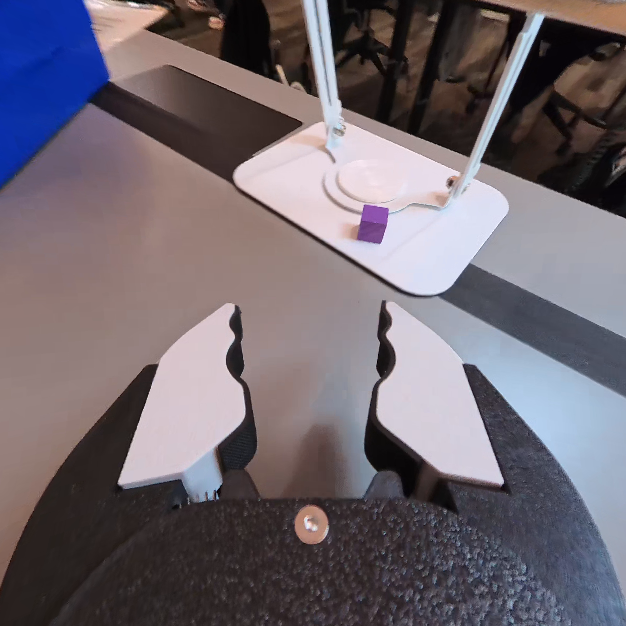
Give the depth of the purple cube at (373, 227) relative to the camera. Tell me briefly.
The purple cube at (373, 227) lies at roughly 22.3 cm from the camera.

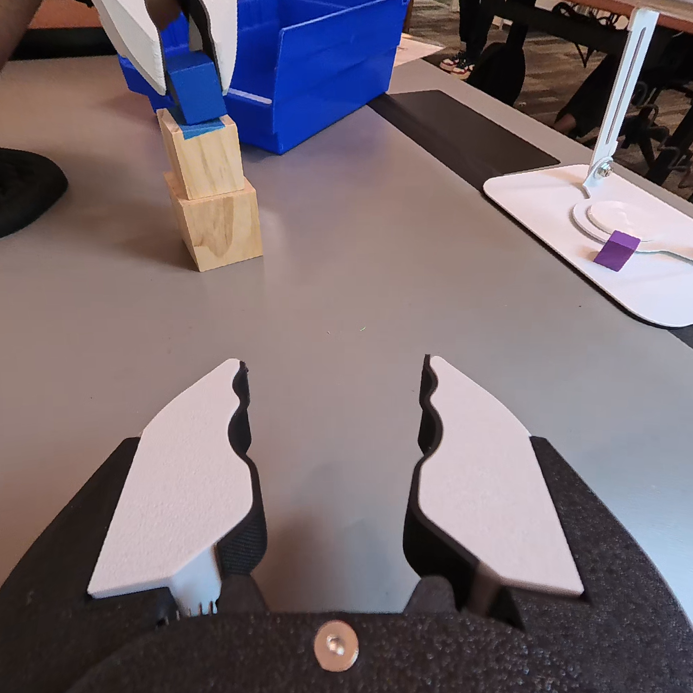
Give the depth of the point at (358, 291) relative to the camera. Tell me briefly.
The point at (358, 291) lies at roughly 28.1 cm from the camera.

